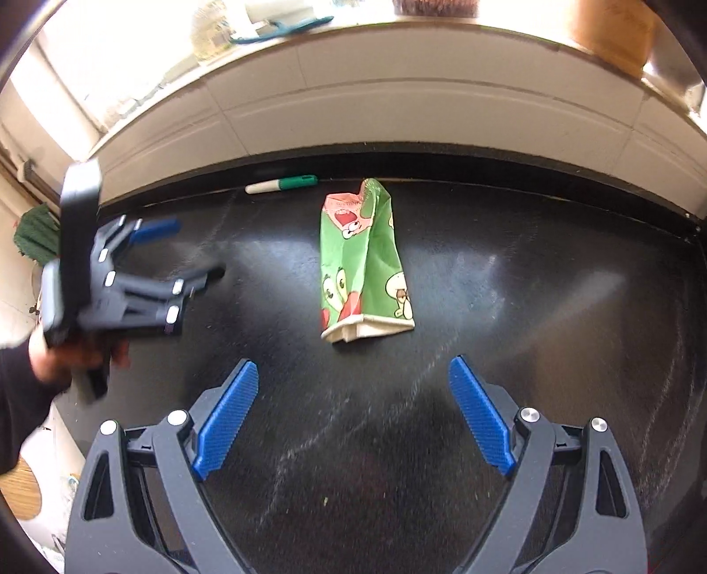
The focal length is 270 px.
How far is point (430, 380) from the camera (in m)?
0.195
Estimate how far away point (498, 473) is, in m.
0.152
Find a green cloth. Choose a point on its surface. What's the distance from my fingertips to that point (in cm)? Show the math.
Where the fingertips would meet: at (357, 364), depth ≈ 12.9 cm
Green cloth: at (349, 284), depth ≈ 18.7 cm
Forward = object depth − fingertip depth = 18.7 − 12.9 = 5.8 cm
Right of the fingertips ≈ -0.5 cm
Down from the fingertips ≈ -4.0 cm
Total distance = √(forward² + right² + down²) = √(5.8² + (-0.5)² + (-4.0)²) = 7.1 cm
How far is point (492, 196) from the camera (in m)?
0.249
